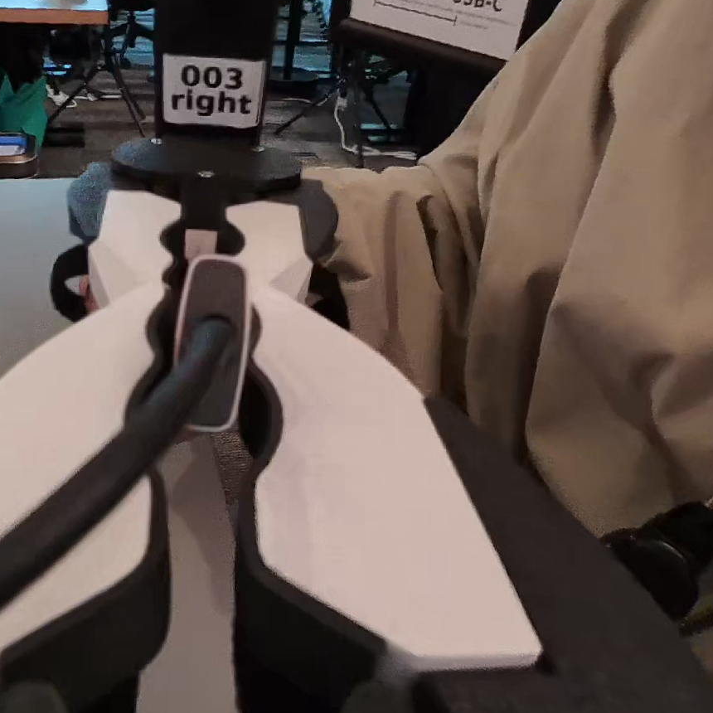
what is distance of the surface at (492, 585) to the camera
7.4 centimeters.

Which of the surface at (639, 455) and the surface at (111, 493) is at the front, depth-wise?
The surface at (111, 493).

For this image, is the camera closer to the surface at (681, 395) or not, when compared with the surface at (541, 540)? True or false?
False.

